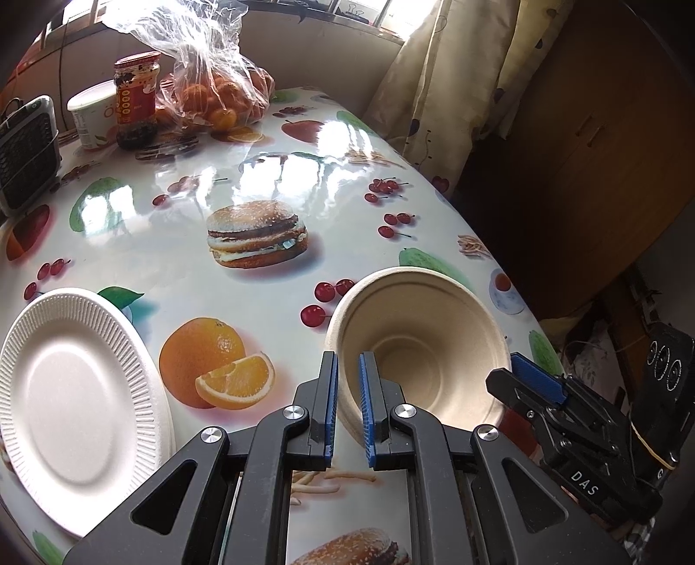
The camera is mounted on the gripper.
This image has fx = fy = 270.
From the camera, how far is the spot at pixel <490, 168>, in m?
It's roughly 0.804 m from the lens.
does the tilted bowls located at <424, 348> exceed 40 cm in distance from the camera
Nope.
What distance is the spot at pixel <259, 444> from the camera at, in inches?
The spot at pixel <259, 444> sits about 2.5 in away.
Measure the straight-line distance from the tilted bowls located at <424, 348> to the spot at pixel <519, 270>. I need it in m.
0.867 m or so.
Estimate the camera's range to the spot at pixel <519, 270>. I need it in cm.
About 83.0 cm from the camera.
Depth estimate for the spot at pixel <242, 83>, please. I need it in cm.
It's roughly 28.3 cm from the lens.
